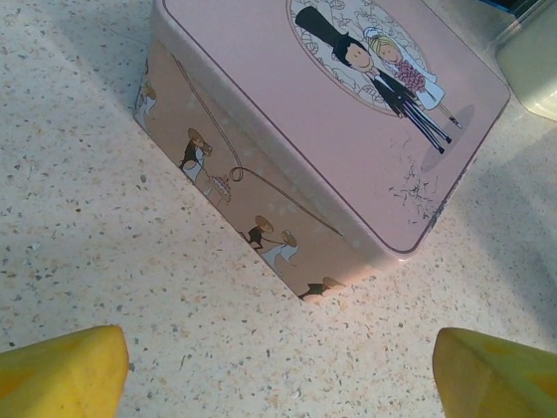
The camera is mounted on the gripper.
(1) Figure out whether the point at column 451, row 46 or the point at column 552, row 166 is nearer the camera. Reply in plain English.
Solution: Between the point at column 552, row 166 and the point at column 451, row 46, the one closer to the camera is the point at column 451, row 46.
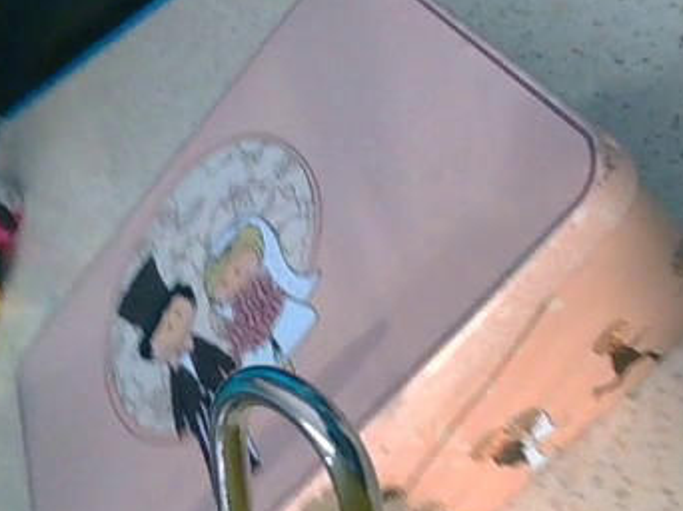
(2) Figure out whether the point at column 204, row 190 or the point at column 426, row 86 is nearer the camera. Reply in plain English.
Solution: Between the point at column 426, row 86 and the point at column 204, row 190, the one closer to the camera is the point at column 426, row 86.
